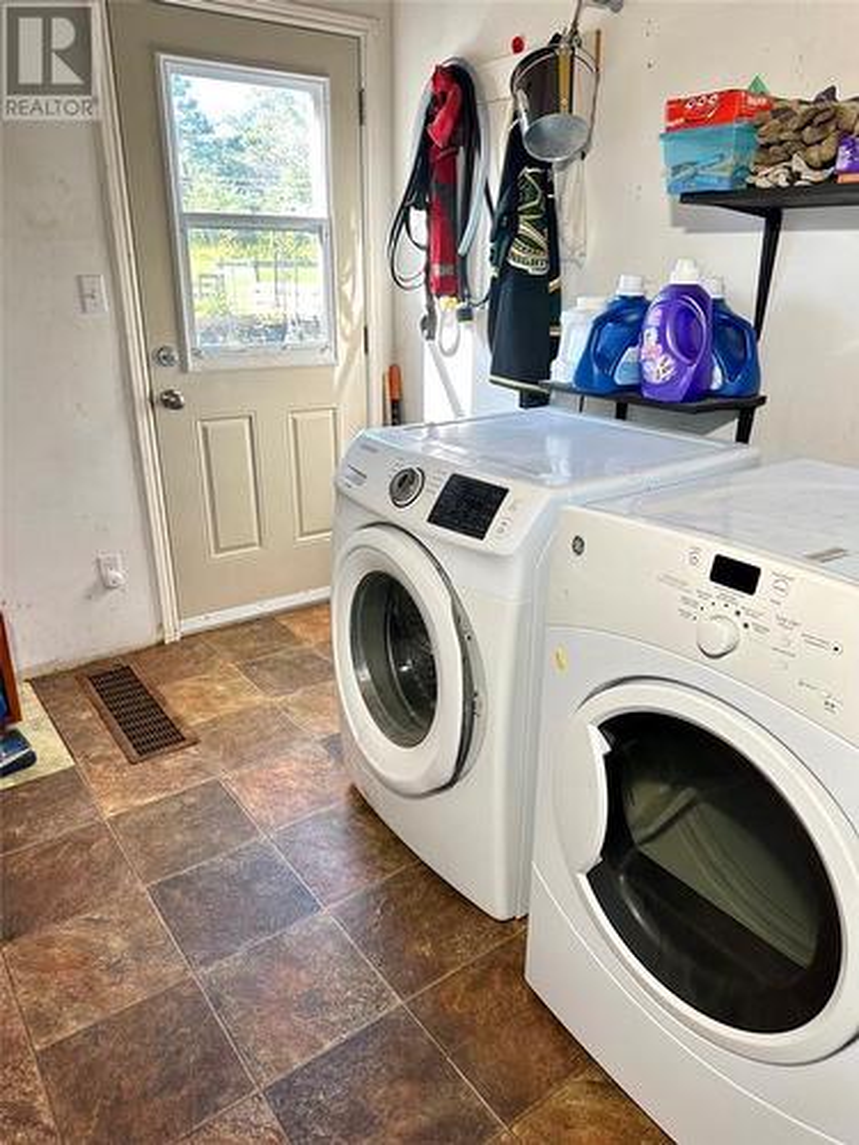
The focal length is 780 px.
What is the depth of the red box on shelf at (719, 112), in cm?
152.4
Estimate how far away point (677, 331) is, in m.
1.678
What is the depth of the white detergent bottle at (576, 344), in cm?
194.4
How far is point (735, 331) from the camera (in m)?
1.717
